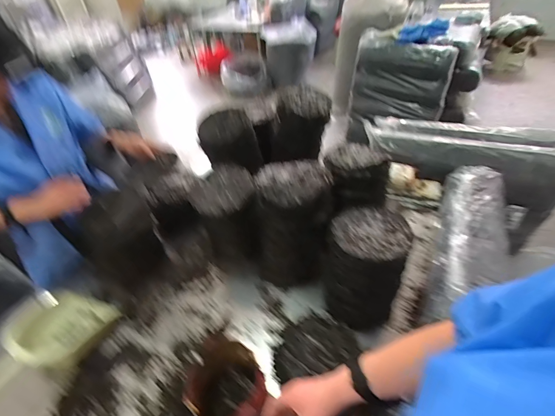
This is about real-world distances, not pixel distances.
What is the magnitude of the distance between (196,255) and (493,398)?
3.207 ft

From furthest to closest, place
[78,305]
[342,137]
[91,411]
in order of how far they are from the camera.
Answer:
1. [342,137]
2. [78,305]
3. [91,411]

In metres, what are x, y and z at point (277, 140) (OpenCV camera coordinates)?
(0.000, -0.272, 1.215)

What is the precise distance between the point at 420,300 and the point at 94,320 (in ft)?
3.294

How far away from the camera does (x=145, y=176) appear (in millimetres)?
1128

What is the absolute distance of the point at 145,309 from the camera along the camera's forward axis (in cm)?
95.8

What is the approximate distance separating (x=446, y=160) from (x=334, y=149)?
559 mm

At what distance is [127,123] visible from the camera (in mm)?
1802

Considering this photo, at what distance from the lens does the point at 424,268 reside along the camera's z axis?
39.16 inches

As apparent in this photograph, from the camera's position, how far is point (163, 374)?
0.814 metres

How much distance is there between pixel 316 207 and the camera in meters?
0.845

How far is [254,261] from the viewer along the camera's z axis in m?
1.036

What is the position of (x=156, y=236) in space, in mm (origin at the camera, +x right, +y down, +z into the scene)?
(-451, 106, 1130)

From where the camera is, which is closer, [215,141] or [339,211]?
[339,211]

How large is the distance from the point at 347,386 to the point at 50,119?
1.057 meters

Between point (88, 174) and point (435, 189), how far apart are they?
4.261 ft

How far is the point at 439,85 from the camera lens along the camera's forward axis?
93.39 inches

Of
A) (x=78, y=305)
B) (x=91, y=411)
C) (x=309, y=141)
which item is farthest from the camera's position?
(x=309, y=141)

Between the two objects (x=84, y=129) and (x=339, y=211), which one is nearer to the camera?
(x=339, y=211)

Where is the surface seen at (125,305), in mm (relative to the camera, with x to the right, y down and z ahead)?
(-492, 314, 974)

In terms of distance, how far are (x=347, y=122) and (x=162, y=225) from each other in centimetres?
205.0

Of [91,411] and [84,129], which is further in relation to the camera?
[84,129]

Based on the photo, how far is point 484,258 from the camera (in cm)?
87.0
